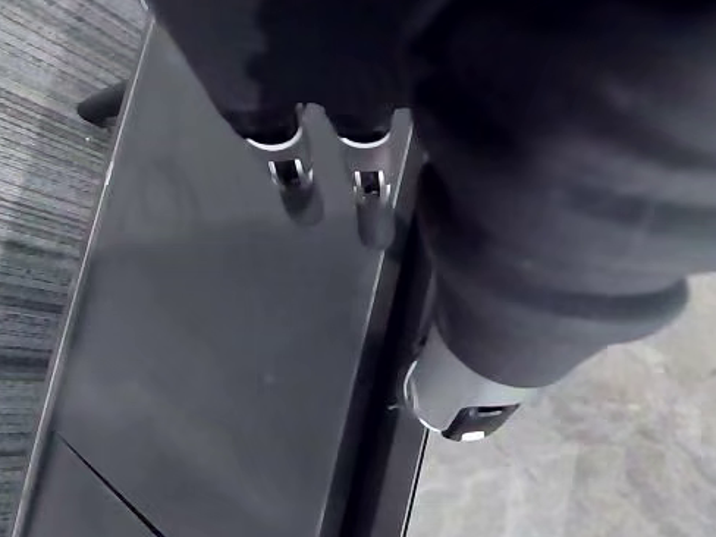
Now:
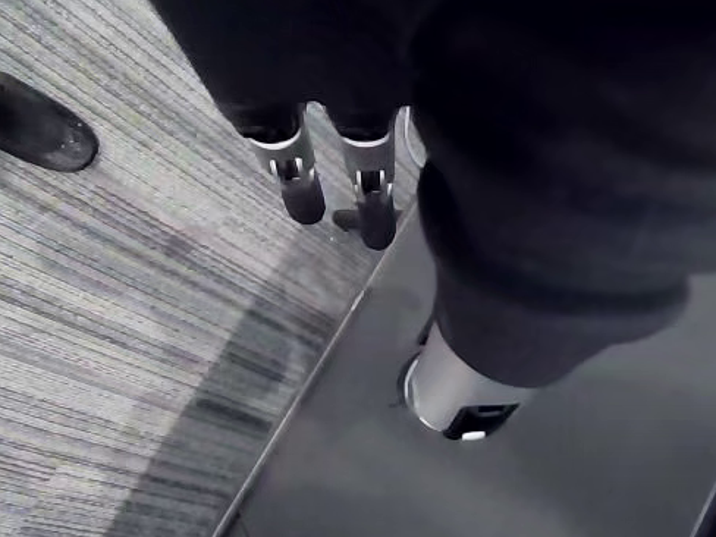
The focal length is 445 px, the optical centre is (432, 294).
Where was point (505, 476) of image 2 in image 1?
[266, 250]
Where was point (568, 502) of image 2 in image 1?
[316, 242]
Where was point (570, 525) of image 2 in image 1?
[319, 259]
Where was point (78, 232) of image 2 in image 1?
out of view
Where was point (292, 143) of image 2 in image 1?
on the gripper
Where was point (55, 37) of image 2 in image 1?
out of view
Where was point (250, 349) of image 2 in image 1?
[29, 287]
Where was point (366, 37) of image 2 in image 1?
on the gripper
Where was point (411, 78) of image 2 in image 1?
on the gripper
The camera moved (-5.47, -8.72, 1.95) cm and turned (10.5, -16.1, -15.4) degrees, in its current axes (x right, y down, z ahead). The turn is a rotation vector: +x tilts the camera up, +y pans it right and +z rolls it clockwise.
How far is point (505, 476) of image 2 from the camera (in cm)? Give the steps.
Match in image 1: (266, 250)
Lens distortion: small
Without the rotation = (266, 250) rotated by (-10.5, 16.1, 15.4) degrees = (403, 308)
Disparity in y = 308 − 476 = -168 px
Pixels from centre = 308 − 294 = 14 px
Depth = (focal length × move down − pixels from centre × move ahead) / disparity = (445 × (-8.72) − 14 × 1.95) / (-168) = (-3880.4 − 27.3) / (-168) = -3907.7 / (-168) = 23.3 cm
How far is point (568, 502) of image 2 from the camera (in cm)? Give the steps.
Match in image 1: (316, 242)
Lens distortion: small
Without the rotation = (316, 242) rotated by (-10.5, 16.1, 15.4) degrees = (449, 312)
Disparity in y = 312 − 502 = -190 px
Pixels from centre = 312 − 294 = 18 px
Depth = (focal length × move down − pixels from centre × move ahead) / disparity = (445 × (-8.72) − 18 × 1.95) / (-190) = (-3880.4 − 35.1) / (-190) = -3915.5 / (-190) = 20.6 cm
